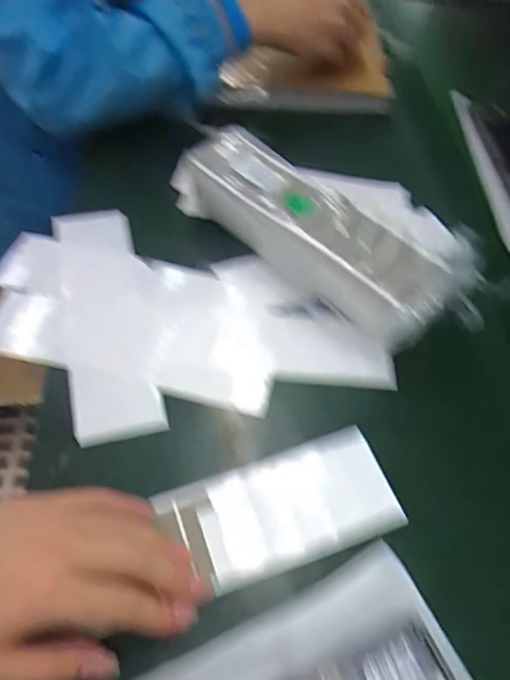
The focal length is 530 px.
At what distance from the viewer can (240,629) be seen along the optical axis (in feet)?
0.914

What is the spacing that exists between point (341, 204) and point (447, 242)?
0.406 ft

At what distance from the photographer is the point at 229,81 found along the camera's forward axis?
63.6 cm

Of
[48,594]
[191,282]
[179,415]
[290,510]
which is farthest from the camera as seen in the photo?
[191,282]

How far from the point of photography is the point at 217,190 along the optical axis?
0.452 metres

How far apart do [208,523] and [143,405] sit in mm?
94

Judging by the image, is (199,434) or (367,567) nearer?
(367,567)

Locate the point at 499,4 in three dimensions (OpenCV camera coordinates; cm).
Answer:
(38.2, -52.5, 83.3)

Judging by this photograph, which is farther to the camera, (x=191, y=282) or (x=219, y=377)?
(x=191, y=282)

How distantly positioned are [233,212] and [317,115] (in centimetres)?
22.9

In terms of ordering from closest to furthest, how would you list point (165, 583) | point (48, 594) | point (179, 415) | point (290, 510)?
point (48, 594) → point (165, 583) → point (290, 510) → point (179, 415)

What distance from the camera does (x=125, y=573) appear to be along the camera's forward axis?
27.1 cm

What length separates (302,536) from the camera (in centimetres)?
32.1

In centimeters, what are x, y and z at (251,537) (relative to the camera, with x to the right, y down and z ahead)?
(-0.2, 11.9, 32.1)

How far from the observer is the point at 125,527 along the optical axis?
289 millimetres

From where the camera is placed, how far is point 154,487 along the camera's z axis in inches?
13.04

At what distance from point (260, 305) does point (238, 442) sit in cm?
12.3

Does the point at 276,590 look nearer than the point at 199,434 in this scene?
Yes

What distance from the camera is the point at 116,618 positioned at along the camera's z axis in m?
0.264

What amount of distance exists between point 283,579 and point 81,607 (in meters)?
0.111

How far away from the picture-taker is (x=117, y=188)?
0.588 metres

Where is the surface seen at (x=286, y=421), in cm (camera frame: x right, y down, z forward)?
(2.2, 5.6, 36.7)

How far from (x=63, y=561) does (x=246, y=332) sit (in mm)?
207
